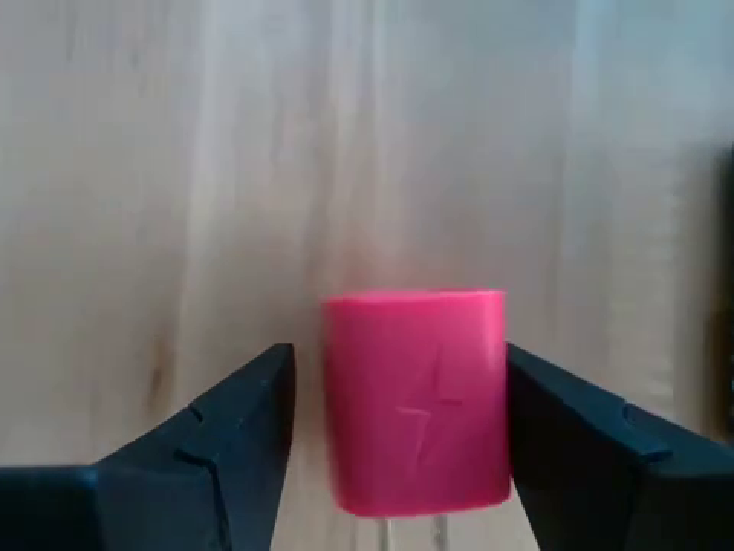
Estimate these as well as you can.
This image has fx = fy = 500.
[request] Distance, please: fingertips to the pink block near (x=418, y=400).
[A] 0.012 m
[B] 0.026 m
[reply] [B]
